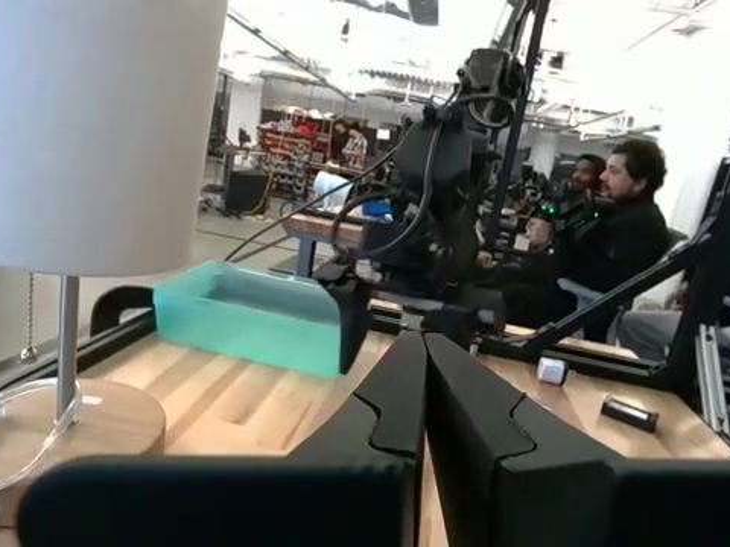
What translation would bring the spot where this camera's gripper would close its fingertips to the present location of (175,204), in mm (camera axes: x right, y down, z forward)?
(-123, -60, 180)

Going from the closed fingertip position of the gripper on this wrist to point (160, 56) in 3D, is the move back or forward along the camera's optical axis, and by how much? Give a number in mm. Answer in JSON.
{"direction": "forward", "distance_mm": 151}

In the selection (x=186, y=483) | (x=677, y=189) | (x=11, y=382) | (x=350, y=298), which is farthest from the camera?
(x=677, y=189)

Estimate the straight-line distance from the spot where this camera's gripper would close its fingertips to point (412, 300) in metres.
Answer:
0.34

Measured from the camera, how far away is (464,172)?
42.4 centimetres

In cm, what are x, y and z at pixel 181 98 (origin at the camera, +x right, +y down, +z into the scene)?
(-10.2, -9.8, 27.5)

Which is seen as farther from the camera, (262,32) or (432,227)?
(262,32)

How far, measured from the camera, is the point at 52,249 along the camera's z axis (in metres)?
0.25

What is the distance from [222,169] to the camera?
3741mm

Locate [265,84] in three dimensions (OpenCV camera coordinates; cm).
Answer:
(-81.5, -155.5, 406.2)

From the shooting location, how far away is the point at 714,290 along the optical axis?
0.60 m

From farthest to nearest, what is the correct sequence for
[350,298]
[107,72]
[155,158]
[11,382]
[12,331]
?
[12,331] > [350,298] > [11,382] > [155,158] > [107,72]

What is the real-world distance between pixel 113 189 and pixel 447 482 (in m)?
0.24

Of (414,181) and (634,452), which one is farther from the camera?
(634,452)

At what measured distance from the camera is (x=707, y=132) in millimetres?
3507

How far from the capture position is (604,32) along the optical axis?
3.74 metres

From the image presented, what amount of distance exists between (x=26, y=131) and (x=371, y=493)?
27.2 centimetres

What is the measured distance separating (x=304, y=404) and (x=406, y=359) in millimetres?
382

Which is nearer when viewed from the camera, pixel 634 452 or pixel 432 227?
pixel 432 227

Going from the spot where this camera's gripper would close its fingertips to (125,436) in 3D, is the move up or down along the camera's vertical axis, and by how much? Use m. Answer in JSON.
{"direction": "down", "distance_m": 0.089}

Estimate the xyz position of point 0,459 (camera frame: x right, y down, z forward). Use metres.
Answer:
(-0.214, 0.110, 0.291)

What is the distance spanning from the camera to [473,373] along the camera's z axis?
0.08m

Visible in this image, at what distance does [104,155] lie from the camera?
0.835 feet

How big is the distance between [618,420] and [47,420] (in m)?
0.53

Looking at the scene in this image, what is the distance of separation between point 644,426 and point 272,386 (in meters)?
0.39

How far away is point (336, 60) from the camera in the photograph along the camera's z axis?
3966 millimetres

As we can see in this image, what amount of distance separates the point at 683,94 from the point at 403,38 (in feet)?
7.01
